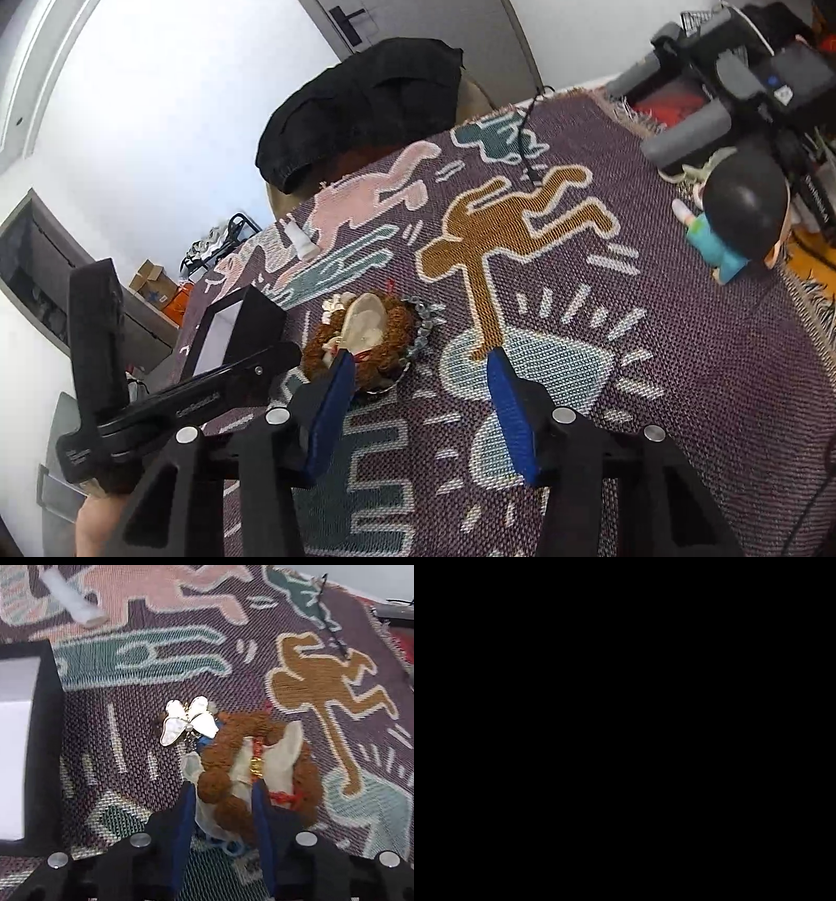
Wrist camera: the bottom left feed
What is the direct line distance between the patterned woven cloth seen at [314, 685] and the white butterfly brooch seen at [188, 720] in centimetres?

14.4 cm.

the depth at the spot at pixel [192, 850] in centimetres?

16.1 cm.

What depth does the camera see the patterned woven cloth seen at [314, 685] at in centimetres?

25.8 cm.

